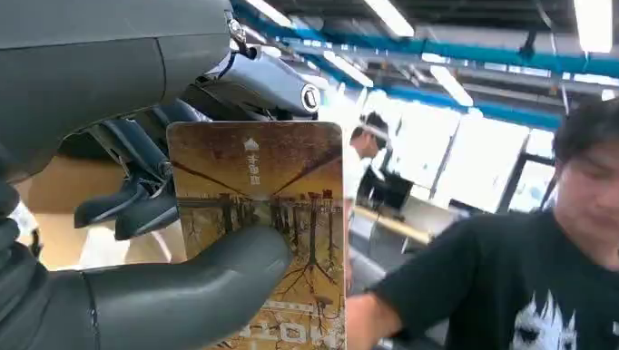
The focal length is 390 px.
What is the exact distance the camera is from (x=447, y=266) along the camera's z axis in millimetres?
658

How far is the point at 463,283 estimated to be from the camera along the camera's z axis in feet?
2.15

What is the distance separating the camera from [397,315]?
0.62m

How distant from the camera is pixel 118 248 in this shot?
475mm
